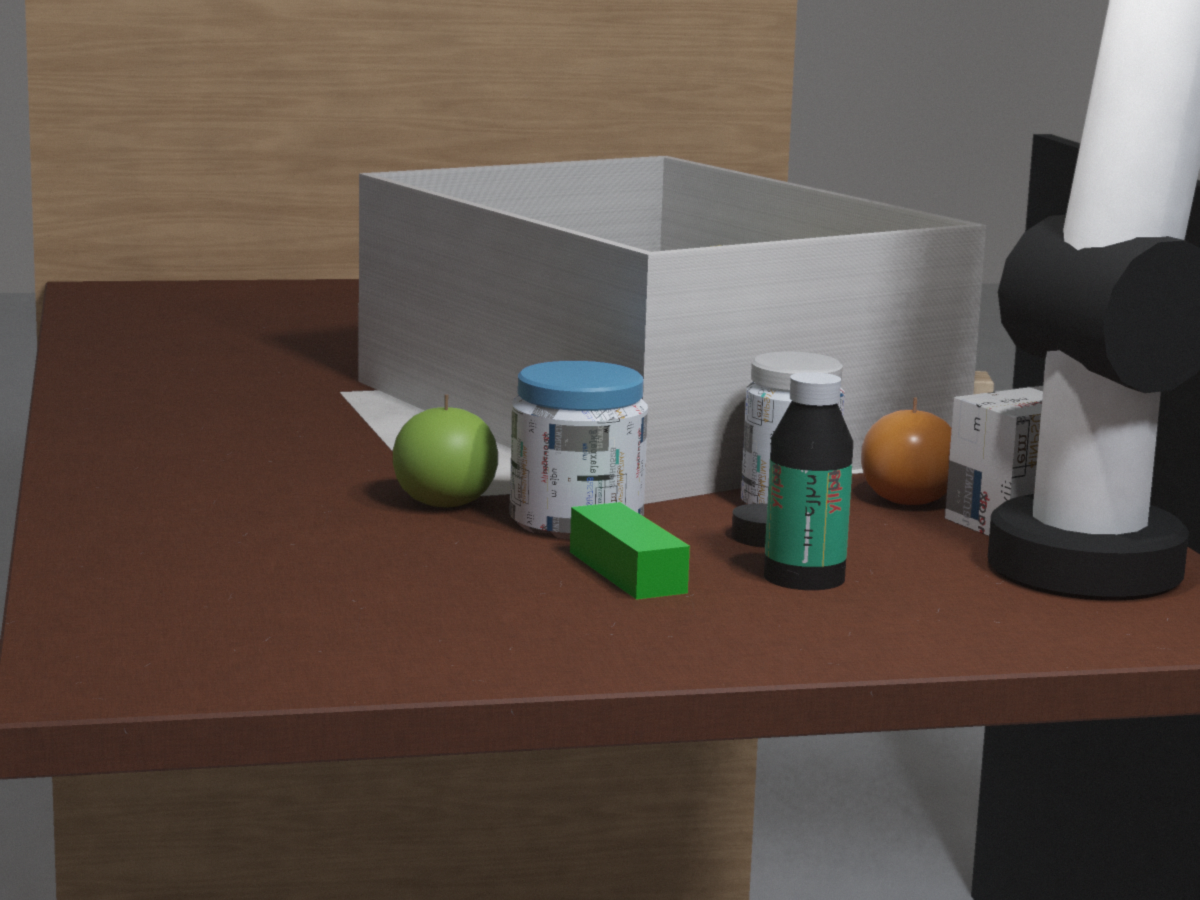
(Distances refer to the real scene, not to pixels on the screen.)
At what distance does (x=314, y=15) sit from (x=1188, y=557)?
1.110 meters

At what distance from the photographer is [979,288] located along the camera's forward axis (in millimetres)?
1625

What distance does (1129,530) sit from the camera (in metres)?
1.347

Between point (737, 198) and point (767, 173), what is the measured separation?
0.475 meters

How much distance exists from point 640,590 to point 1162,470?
37.40 inches

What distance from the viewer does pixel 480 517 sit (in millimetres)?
1456

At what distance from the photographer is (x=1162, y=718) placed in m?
2.117

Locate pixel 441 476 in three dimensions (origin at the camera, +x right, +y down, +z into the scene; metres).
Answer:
(-0.103, 0.017, 1.441)

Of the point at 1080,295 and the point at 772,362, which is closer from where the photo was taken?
the point at 1080,295

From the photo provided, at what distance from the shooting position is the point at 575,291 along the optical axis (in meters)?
1.528

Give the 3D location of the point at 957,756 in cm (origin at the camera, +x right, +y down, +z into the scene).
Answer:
(48.5, 41.6, 302.0)

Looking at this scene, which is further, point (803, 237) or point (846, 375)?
point (803, 237)

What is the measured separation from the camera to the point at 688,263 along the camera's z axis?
147.1 centimetres

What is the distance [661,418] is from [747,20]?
2.902 feet

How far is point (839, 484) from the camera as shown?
1.320 metres

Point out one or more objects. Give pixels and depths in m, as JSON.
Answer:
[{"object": "jar", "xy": [576, 442], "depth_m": 1.393}, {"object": "bottle", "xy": [809, 488], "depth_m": 1.315}]

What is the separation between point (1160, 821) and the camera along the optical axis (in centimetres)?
212.7

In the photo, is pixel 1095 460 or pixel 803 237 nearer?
pixel 1095 460
